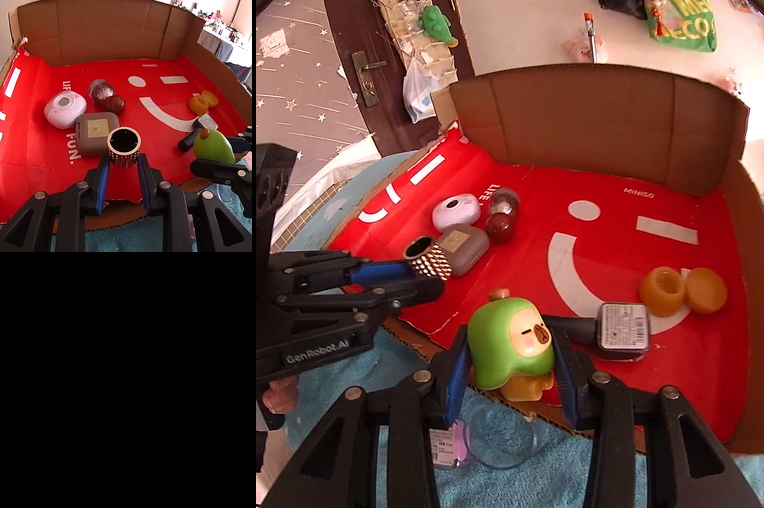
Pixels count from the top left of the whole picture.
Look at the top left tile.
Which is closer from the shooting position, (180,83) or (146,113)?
(146,113)

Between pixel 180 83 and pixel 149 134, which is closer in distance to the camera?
pixel 149 134

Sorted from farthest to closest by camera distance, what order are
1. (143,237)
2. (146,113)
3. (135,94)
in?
(135,94) → (146,113) → (143,237)

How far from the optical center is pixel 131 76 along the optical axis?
24.5cm

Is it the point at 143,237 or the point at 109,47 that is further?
the point at 109,47

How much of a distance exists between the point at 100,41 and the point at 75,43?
47mm

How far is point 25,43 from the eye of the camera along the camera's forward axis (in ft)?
0.546

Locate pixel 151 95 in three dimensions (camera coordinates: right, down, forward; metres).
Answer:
(0.040, -0.048, 0.221)

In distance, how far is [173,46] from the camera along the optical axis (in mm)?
280

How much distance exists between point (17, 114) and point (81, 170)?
102mm

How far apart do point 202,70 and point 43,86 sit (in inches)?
12.25

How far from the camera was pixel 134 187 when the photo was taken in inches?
5.15

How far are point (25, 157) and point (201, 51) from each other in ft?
1.164

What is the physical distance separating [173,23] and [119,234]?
356mm

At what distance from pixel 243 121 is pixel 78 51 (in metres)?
0.333

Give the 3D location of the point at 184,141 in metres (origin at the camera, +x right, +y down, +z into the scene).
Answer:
(0.070, 0.019, 0.160)

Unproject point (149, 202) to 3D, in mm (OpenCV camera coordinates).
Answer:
(14, 43, 70)

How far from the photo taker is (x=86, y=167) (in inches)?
5.42

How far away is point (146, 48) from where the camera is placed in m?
0.268

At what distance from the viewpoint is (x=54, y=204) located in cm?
6.5

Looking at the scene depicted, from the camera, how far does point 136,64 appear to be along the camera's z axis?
272mm

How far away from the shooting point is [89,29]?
0.199 m

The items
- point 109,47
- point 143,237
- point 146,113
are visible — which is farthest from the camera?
point 109,47
